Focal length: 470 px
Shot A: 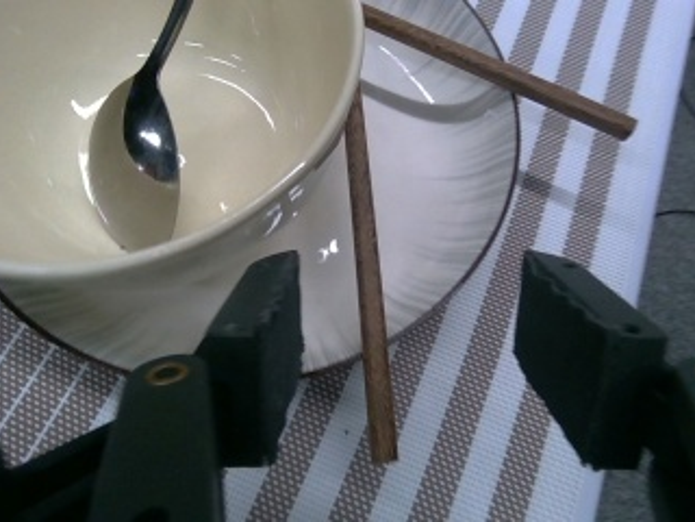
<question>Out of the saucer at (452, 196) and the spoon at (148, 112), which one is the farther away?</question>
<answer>saucer</answer>
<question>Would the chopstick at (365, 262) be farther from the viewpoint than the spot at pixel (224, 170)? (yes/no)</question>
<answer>no</answer>
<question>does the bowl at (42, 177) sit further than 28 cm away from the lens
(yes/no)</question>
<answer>no</answer>
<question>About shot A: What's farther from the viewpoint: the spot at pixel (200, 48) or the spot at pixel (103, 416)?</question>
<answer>spot at pixel (200, 48)</answer>
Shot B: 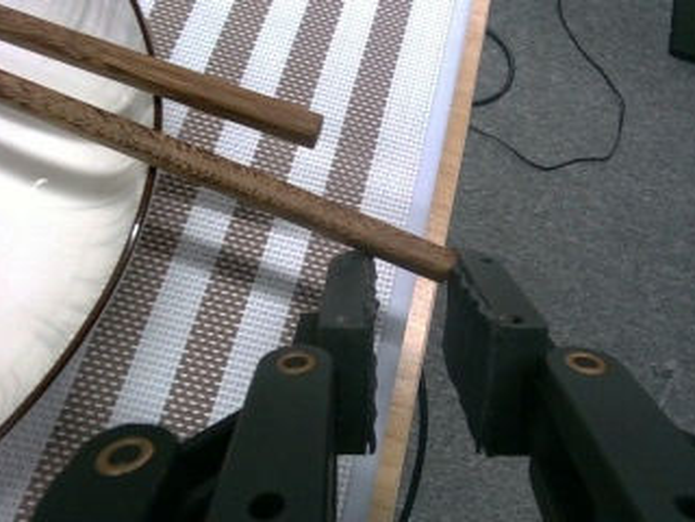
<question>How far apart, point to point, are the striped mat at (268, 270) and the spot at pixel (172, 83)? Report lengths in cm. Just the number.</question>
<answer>5.8</answer>
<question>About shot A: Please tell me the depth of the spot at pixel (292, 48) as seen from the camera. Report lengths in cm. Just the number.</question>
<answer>15.2</answer>
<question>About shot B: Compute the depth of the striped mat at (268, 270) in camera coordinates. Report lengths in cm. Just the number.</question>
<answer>13.1</answer>
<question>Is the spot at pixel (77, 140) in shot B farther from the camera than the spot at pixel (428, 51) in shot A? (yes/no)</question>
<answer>no</answer>
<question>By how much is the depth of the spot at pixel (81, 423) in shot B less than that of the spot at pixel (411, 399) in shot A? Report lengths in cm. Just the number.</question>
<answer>4.0</answer>
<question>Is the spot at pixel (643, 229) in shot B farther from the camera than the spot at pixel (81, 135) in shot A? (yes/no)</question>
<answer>yes</answer>
